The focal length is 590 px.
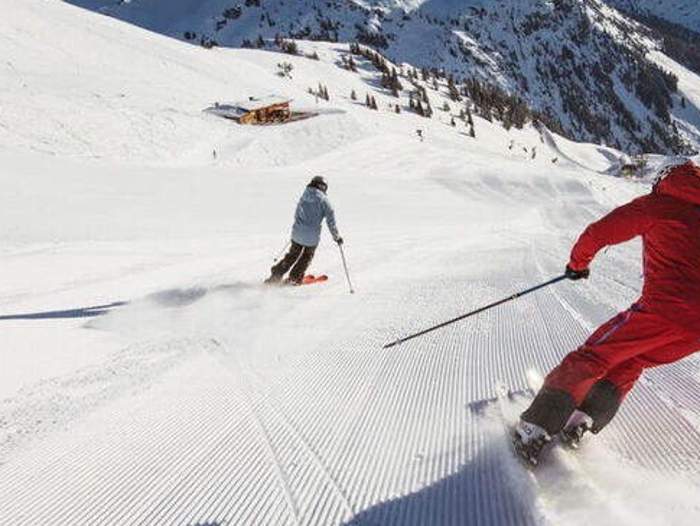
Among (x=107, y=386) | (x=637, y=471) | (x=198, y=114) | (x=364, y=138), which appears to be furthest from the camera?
(x=364, y=138)

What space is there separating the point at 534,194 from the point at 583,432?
25258 millimetres

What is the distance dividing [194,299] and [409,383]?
4.36 meters

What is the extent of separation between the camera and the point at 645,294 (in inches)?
126

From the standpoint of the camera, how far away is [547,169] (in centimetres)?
3175

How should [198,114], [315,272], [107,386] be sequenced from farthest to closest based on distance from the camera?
[198,114]
[315,272]
[107,386]

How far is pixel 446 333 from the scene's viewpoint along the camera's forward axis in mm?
5911

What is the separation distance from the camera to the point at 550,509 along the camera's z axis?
2771 millimetres

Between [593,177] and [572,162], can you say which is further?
[572,162]

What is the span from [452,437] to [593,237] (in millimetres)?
1585

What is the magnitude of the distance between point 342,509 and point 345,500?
0.08 meters

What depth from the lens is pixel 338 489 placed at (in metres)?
3.27

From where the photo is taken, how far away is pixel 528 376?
14.8 feet

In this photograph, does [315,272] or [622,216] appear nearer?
[622,216]

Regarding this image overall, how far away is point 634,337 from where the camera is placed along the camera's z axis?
10.2ft

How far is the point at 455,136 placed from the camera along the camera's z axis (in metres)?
40.9

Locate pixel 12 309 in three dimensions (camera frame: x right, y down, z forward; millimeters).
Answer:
(-3606, 511, 7816)

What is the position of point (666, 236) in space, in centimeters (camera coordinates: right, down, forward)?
(191, -16, 324)

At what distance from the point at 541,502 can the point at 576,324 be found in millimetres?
3233

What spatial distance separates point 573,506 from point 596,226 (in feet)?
5.84

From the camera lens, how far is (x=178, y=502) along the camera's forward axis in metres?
3.42

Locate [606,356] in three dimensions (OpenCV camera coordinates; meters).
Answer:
(1.47, 0.53, 3.15)

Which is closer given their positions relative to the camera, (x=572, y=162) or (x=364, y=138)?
(x=364, y=138)
